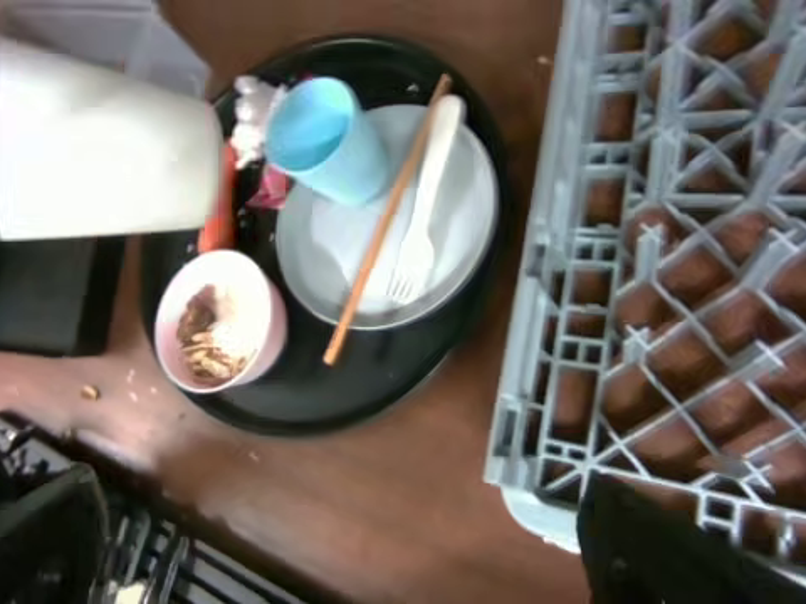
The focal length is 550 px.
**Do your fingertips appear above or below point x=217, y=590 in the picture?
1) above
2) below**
1

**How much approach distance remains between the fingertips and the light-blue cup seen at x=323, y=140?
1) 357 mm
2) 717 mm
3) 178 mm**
1

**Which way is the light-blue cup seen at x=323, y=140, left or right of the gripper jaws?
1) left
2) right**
1

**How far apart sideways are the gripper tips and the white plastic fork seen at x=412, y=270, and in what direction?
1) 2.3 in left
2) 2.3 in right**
2

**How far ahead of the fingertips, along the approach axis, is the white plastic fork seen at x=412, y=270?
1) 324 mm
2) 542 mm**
1

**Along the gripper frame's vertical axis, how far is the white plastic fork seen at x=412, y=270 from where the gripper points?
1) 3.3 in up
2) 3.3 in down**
2

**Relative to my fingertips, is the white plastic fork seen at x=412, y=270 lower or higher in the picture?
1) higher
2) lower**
1

